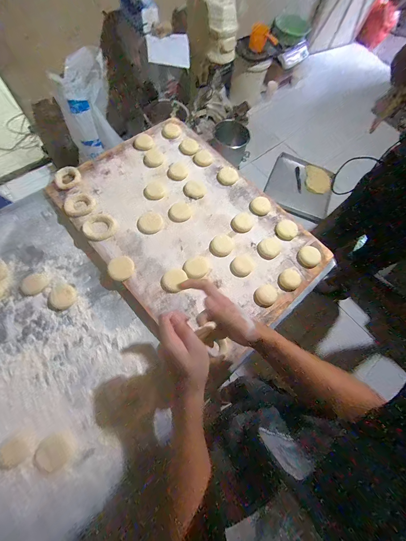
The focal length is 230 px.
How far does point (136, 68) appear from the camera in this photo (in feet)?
4.597

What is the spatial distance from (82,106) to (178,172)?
46.90 inches

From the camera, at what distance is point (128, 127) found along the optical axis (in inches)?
66.57

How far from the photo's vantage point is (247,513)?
0.309 m

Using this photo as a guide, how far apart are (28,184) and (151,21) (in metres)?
1.469

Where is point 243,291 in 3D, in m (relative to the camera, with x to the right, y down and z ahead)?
(0.090, 0.048, 0.515)

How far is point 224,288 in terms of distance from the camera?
514 millimetres

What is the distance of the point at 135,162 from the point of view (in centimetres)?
63.1

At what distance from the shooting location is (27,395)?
17.16 inches

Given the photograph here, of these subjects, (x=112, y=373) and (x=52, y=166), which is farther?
(x=52, y=166)

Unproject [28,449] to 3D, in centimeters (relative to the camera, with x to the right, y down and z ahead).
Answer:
(-30.7, 31.6, 40.6)

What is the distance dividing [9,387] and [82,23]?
6.386ft

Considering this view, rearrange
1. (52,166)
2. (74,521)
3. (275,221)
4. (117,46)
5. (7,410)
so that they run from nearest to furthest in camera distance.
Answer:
(74,521), (7,410), (275,221), (117,46), (52,166)

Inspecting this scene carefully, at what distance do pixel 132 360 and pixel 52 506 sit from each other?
0.818ft

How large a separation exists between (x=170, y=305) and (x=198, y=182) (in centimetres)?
33.8

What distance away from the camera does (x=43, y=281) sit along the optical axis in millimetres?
515

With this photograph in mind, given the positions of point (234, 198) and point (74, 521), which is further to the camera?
point (234, 198)

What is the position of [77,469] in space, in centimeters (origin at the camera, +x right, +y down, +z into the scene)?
(-21.9, 34.6, 40.1)

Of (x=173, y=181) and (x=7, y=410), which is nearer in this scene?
(x=7, y=410)

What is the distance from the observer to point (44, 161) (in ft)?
6.336

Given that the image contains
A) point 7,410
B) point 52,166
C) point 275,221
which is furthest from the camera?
point 52,166

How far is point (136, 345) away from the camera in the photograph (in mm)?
480

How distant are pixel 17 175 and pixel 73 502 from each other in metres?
2.227
